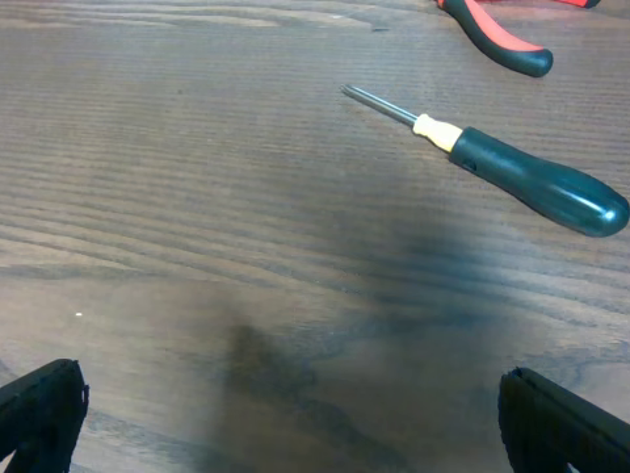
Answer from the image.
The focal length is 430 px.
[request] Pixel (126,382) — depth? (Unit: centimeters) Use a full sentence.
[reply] Pixel (126,382) has a depth from the camera of 17.9cm.
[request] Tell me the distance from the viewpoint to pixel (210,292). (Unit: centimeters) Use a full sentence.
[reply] Pixel (210,292) is at a depth of 19.5cm.
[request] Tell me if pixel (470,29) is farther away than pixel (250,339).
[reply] Yep
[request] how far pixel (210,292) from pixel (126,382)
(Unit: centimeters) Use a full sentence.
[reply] Measured point to point, pixel (210,292) and pixel (126,382) are 5.2cm apart.
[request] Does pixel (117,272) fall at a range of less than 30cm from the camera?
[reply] Yep
